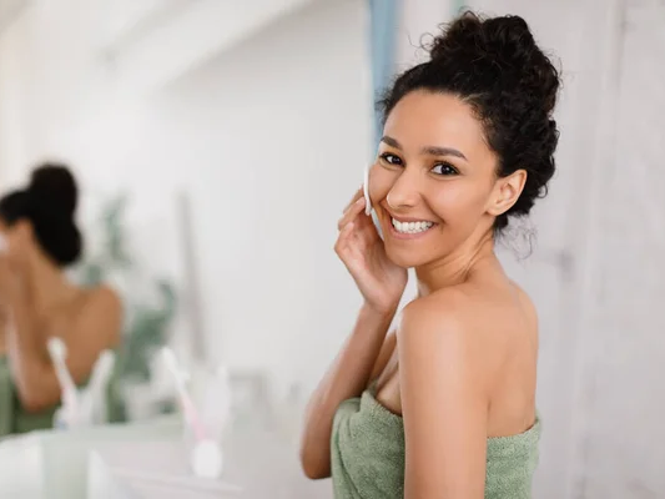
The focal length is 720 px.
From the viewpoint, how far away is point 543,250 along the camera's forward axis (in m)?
1.03

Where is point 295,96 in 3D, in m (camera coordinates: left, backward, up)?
(0.07, -1.44, 0.30)

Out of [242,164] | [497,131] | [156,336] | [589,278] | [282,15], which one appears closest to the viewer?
[497,131]

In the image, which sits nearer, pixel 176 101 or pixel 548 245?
pixel 548 245

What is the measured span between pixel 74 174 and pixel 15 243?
33cm

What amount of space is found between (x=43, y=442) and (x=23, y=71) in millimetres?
1244

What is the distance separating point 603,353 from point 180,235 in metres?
1.20

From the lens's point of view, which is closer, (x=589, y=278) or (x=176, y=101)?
(x=589, y=278)

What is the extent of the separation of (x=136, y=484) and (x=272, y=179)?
730 mm

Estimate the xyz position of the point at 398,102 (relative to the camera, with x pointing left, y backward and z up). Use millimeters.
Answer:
(-61, -674, 136)

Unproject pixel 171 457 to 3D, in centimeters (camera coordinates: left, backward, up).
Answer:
(25, -112, -32)

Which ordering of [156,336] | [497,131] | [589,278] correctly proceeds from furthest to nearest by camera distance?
[156,336] → [589,278] → [497,131]

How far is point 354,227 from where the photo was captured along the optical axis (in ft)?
2.52

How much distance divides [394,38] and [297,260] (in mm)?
556

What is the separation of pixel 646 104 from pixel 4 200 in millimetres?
1457

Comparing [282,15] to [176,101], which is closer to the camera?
[282,15]

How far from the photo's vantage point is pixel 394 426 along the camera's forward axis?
688 millimetres

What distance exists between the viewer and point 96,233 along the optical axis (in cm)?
208

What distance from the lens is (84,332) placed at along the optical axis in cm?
173

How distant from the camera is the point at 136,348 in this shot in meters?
1.93

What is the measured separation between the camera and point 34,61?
6.79 feet

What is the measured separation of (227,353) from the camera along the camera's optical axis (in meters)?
1.80

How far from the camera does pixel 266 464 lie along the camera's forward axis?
1.12 m
